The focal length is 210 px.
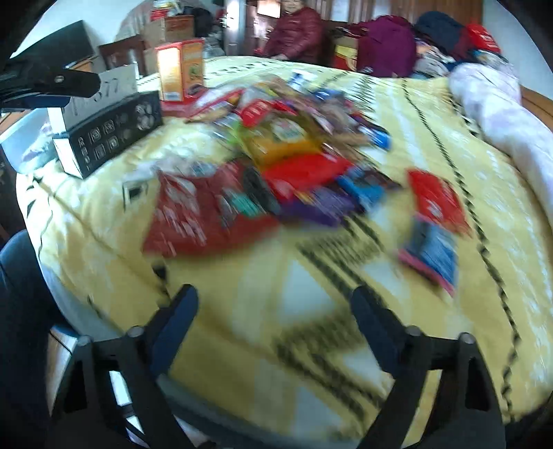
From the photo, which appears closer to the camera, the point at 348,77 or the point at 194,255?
the point at 194,255

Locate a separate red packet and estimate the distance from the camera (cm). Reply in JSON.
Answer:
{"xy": [437, 200], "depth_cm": 18.9}

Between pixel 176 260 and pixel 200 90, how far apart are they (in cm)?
41.2

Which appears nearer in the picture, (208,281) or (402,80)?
(208,281)

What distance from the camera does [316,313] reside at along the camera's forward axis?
0.386 feet

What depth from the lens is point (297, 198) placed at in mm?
176

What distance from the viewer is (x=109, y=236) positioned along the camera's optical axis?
147mm

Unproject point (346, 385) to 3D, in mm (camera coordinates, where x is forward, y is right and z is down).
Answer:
(91, 40, 89)

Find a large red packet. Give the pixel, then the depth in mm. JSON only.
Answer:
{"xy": [194, 214], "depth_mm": 157}

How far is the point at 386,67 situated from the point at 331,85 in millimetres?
953

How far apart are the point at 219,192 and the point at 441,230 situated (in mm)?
204

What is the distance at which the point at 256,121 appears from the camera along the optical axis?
0.719ft

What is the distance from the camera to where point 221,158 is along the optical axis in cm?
23.4

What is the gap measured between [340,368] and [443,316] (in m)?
0.094

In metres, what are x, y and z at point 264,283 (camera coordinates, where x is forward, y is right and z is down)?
(0.129, -0.007, 0.033)

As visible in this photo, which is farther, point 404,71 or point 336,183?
point 404,71

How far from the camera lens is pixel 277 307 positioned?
11.9 cm

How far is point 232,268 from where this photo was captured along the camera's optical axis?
13.6 cm

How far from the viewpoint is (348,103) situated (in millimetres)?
330
